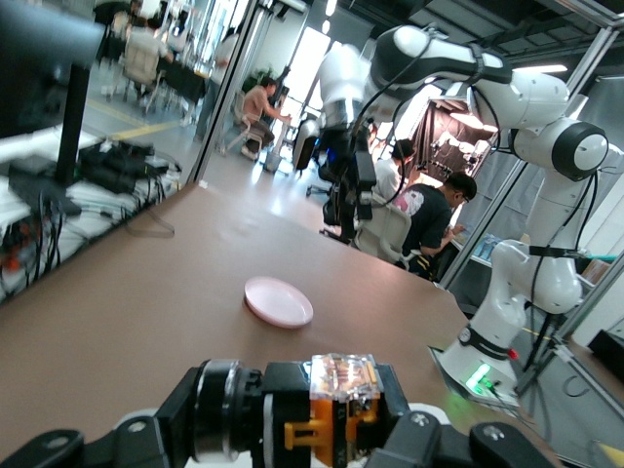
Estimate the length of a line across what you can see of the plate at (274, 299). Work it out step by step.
Physical size ≈ 18.3 cm
Opposite edges: (245, 286), (310, 319)
Size in pixels = √((310 − 245)² + (319 − 286)²) = 73 px
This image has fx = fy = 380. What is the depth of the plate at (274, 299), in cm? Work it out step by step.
Distance = focal length × physical size / size in pixels = 380 × 18.3 / 73 = 95.3 cm
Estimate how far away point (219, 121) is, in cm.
143.9
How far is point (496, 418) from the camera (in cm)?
94.7
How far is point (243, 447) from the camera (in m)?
0.125
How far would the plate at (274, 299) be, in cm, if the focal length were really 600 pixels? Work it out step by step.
Distance = focal length × physical size / size in pixels = 600 × 18.3 / 73 = 150.4 cm
